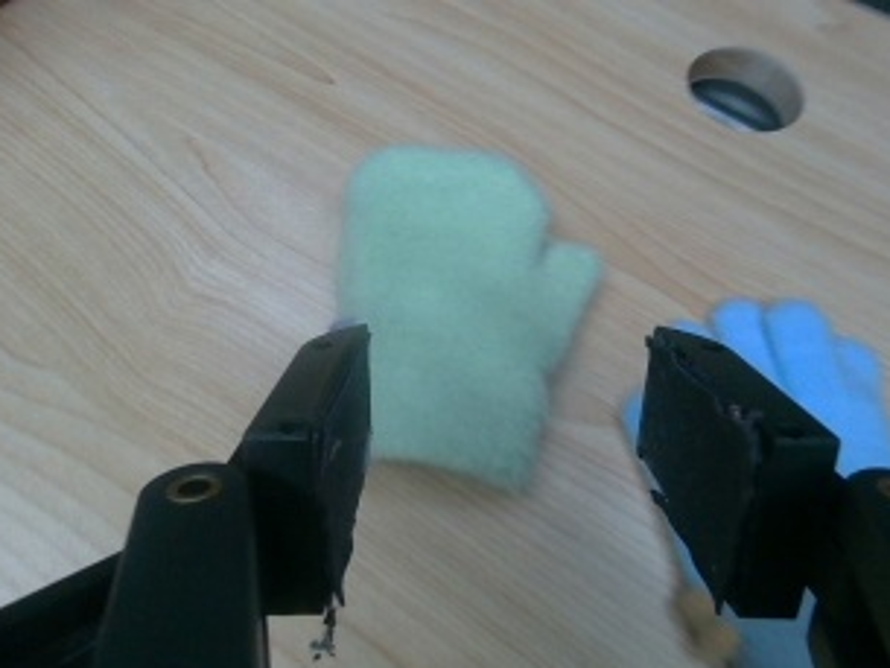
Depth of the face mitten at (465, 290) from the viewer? 19.8cm.
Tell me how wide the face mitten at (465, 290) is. That'd be about 7.5cm.
